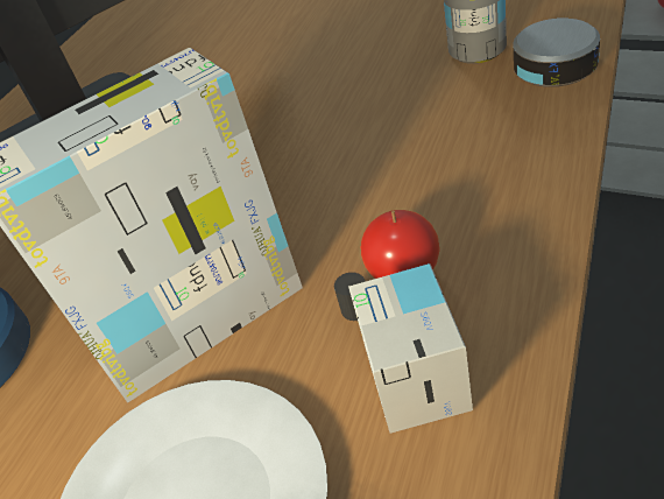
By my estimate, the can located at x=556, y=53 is 27.2 inches from the camera.
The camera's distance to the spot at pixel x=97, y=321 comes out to 18.7 inches.
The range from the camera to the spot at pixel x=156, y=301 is 19.5 inches.
